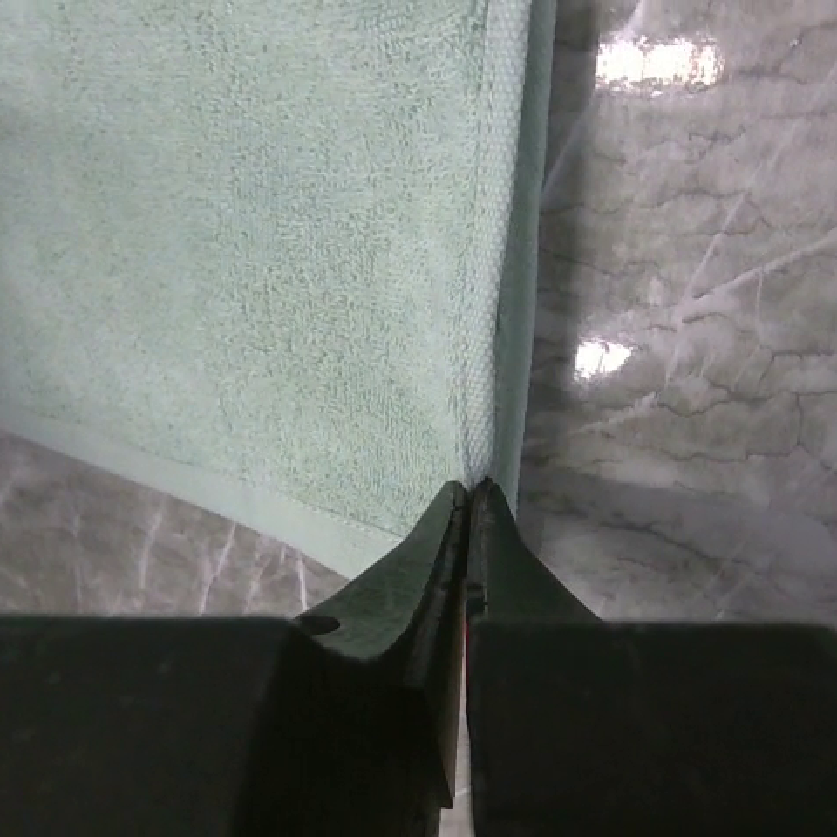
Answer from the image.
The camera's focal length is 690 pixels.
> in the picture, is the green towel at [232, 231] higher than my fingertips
yes
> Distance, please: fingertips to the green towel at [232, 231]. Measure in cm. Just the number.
9.5
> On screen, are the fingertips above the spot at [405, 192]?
no
